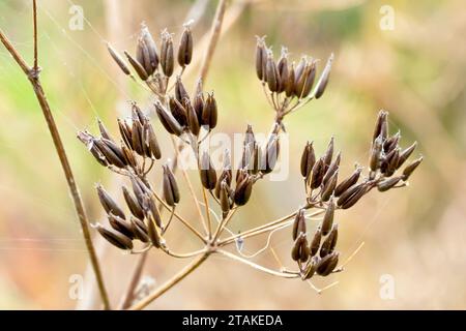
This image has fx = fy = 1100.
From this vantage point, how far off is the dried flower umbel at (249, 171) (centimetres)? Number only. 18.3
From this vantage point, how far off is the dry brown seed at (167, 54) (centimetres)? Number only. 19.4
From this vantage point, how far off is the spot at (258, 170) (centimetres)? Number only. 18.3
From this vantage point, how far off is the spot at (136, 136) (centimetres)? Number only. 18.3
